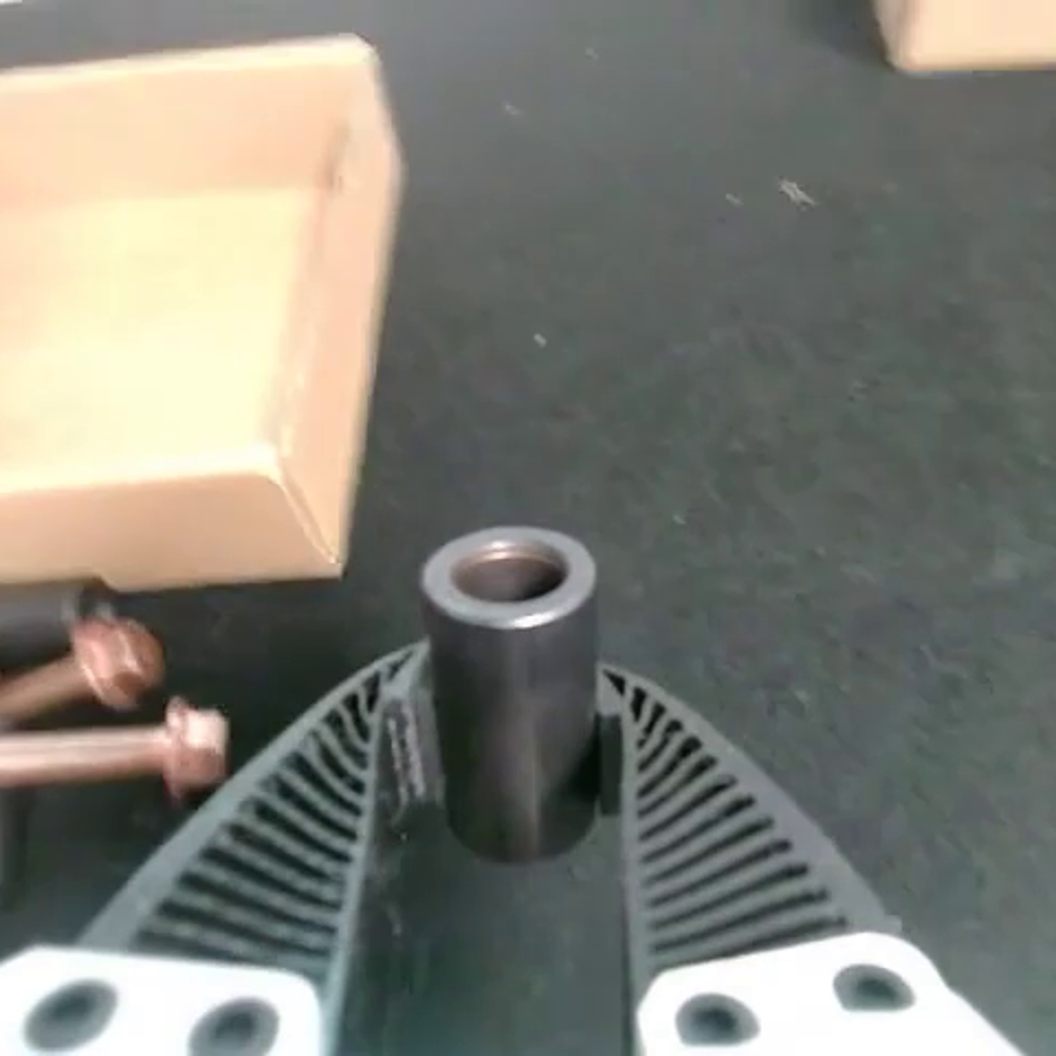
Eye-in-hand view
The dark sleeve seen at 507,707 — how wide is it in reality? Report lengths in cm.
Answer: 2.0
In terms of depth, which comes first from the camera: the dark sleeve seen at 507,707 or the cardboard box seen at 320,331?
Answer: dark sleeve
